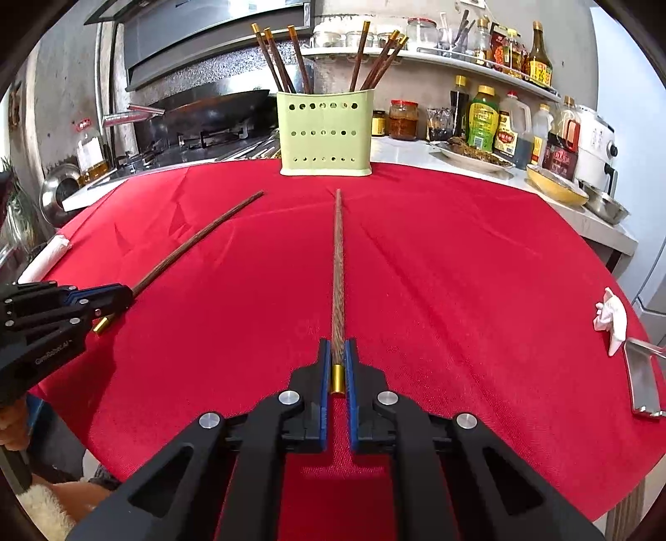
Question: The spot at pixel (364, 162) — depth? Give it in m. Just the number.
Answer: 0.350

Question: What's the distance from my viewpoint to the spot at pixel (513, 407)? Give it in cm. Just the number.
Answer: 10.3

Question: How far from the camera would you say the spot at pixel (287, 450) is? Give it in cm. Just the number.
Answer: 6.5

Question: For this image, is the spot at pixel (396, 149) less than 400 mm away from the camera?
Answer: no

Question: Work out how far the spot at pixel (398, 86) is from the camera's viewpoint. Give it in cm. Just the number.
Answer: 62.4

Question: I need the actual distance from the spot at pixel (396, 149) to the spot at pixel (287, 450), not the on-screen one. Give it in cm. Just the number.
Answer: 65.3

